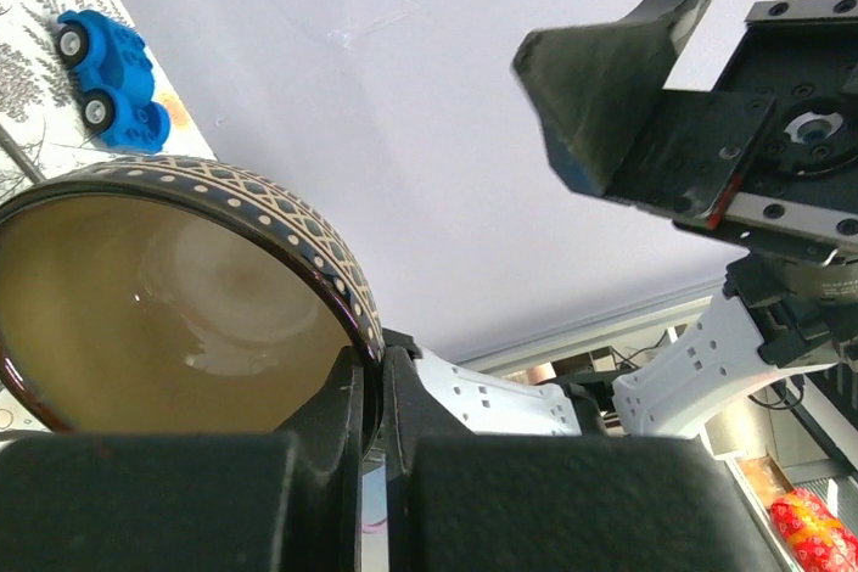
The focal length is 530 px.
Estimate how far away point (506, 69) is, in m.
0.54
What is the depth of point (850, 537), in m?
2.73
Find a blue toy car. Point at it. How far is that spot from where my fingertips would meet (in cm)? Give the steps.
Where the fingertips would meet: at (378, 351), depth ≈ 14.9 cm
Blue toy car: at (101, 45), depth ≈ 35.0 cm
Forward = object depth − fingertip depth = 35.0 − 14.9 = 20.1 cm
Right of the fingertips ≈ -19.0 cm
Down from the fingertips ≈ -18.1 cm
Straight-line distance = √(forward² + right² + down²) = √(20.1² + (-19.0)² + (-18.1)²) = 33.1 cm
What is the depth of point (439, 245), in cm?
64.9
